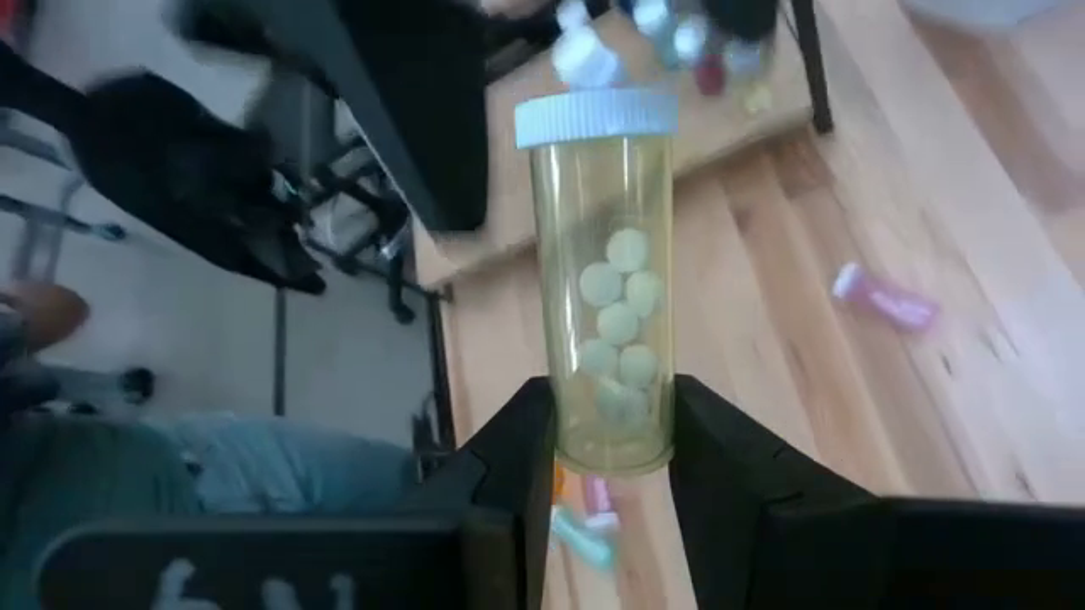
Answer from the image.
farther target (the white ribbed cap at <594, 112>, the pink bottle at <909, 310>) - The pink bottle.
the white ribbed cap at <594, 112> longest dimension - 1.0in.
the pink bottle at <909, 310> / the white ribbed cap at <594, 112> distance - 14.8in.
